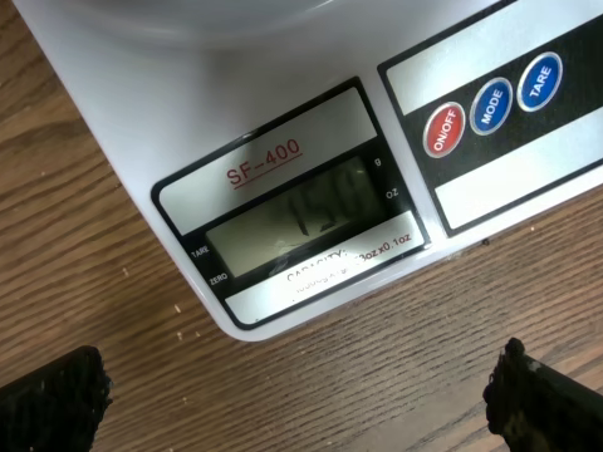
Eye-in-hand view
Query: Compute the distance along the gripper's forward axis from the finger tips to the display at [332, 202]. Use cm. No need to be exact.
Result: 4 cm.
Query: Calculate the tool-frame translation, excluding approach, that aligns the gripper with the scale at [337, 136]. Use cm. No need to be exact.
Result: Right by 1 cm, up by 4 cm.
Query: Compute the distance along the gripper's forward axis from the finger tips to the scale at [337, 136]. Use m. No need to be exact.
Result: 0.04 m.
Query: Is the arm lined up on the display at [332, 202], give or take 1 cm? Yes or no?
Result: No.
